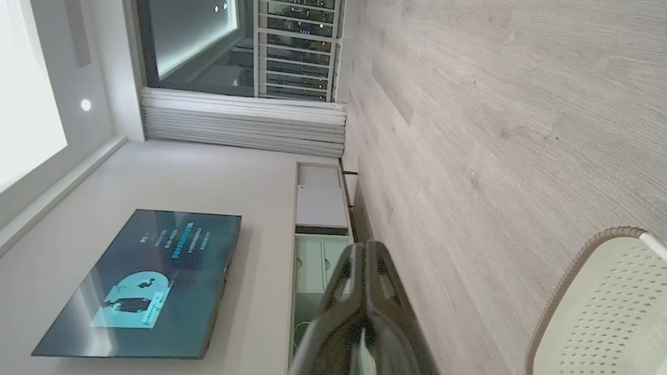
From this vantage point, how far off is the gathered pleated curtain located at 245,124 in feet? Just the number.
13.5
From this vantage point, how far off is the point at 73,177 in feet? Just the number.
10.7
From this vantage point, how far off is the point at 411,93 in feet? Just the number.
5.6
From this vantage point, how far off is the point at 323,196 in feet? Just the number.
8.3
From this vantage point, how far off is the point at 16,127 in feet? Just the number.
10.0
